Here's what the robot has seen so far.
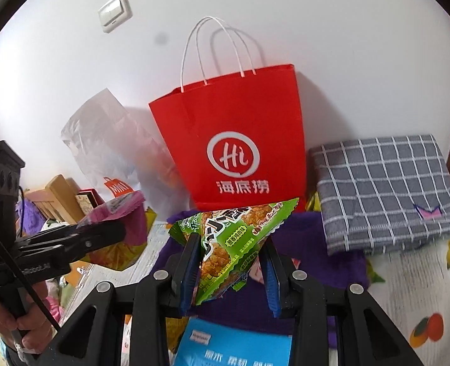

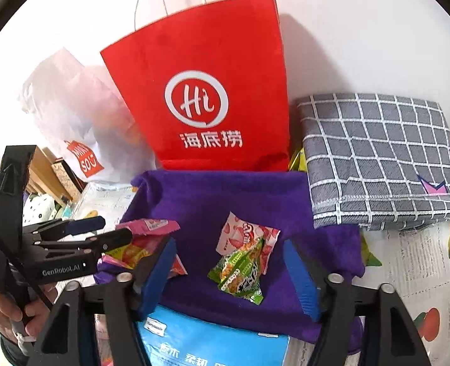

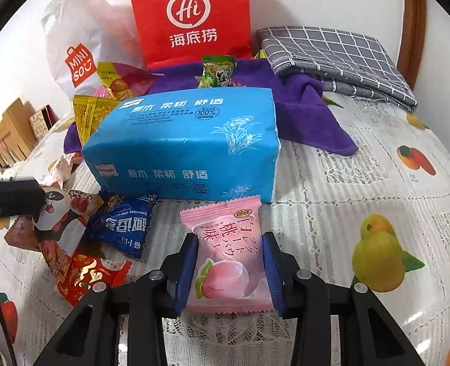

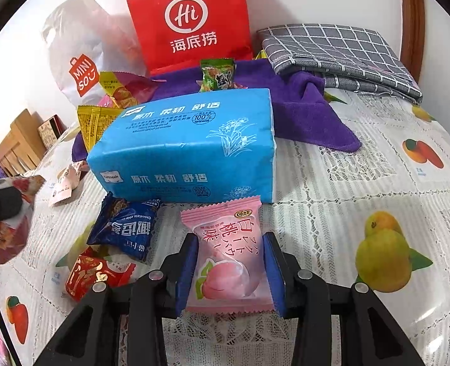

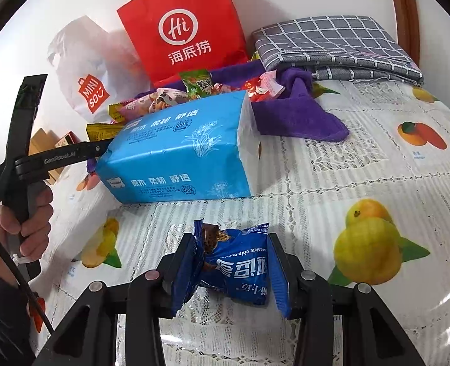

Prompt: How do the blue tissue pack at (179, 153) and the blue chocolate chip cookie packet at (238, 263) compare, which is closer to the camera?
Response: The blue chocolate chip cookie packet.

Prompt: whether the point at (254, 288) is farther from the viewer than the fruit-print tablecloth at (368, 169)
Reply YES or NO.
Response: NO.

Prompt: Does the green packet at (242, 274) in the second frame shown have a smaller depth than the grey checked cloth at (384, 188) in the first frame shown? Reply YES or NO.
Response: YES.

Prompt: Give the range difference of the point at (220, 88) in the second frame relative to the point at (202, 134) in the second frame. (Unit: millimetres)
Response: Approx. -62 mm.

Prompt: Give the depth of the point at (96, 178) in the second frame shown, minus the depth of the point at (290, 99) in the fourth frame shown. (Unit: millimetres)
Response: 110 mm.

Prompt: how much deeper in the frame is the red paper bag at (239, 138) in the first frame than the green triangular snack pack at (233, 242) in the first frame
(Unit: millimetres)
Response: Approx. 187 mm.

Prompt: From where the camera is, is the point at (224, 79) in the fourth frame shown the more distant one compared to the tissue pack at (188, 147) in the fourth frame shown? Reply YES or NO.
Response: YES.

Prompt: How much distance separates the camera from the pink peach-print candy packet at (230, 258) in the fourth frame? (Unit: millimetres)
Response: Approx. 97 mm.

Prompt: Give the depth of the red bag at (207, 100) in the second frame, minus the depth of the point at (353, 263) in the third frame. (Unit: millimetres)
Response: 122 mm.

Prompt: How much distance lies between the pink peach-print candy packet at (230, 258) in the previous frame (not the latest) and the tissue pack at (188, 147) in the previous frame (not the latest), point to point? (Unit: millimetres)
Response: Approx. 69 mm.

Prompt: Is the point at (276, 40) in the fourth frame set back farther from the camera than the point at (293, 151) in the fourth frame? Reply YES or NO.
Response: YES.

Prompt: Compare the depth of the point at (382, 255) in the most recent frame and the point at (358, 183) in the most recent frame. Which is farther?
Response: The point at (358, 183) in the most recent frame.

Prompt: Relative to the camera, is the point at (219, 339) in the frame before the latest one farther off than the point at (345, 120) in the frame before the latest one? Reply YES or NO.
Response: NO.

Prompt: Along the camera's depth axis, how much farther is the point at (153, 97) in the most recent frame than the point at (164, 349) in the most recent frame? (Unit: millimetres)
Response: Approx. 144 mm.

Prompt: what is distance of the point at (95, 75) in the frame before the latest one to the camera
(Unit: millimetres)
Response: Approx. 314 mm.

